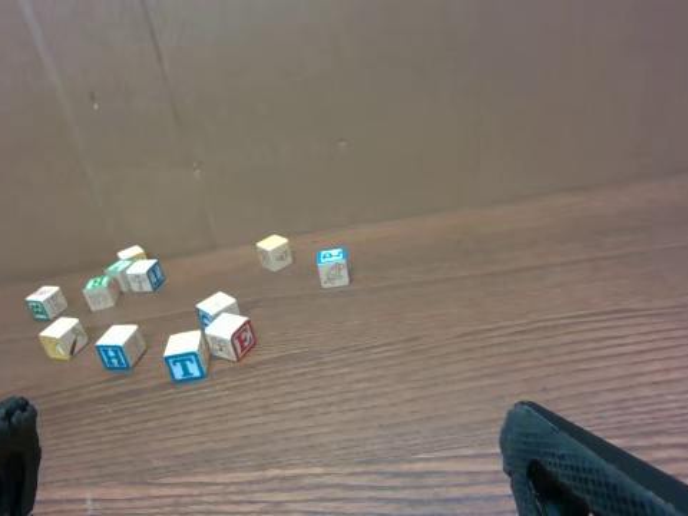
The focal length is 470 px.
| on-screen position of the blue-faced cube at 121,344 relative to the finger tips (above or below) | Above. |
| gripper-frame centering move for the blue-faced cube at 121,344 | Left by 0.149 m, down by 0.180 m. |
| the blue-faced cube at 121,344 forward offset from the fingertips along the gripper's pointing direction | 0.281 m. |
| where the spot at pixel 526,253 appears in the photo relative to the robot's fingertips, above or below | Above. |
